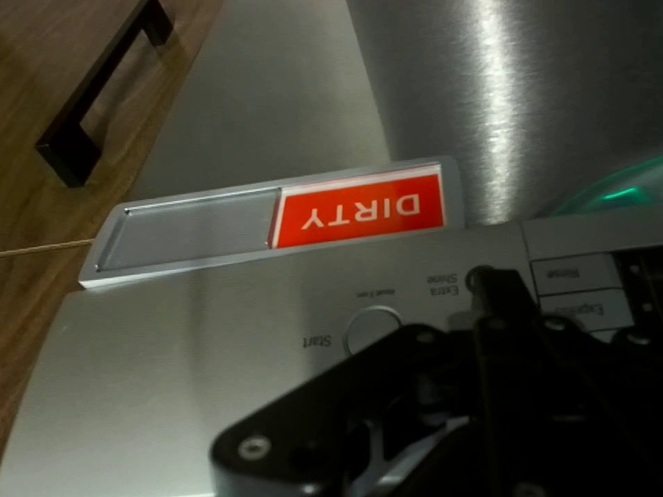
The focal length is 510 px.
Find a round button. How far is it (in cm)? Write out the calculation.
Position in the image: (376, 322)
Endpoints: (344, 340), (394, 311)
Size in pixels = √((394 − 344)² + (340 − 311)²) = 58 px
Physical size ≈ 2.1 cm
Distance = focal length × physical size ÷ size in pixels = 510 × 2.1 ÷ 58 = 18.5 cm
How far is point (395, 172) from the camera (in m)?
0.245
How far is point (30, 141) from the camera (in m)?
0.376
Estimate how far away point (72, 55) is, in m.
0.467
